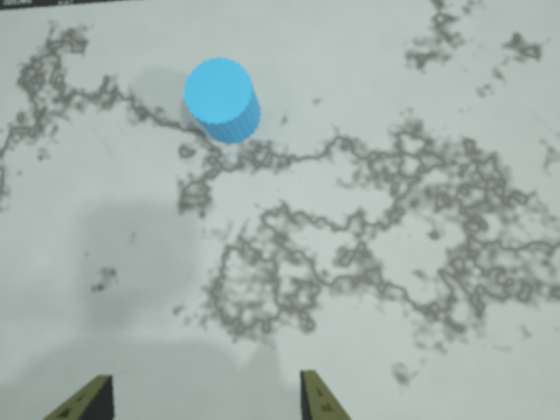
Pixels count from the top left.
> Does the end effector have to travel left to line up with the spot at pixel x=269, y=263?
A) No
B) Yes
A) No
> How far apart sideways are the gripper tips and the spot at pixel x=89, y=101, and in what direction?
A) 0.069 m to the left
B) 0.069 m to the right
A) 0.069 m to the left
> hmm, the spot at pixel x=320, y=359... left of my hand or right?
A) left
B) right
B) right
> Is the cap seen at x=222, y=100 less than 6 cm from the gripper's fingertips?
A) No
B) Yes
A) No
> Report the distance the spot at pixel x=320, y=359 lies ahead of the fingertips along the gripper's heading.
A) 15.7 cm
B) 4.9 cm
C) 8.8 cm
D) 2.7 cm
B) 4.9 cm
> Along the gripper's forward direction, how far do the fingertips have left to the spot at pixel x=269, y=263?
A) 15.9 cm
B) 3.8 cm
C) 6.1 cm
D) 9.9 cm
C) 6.1 cm
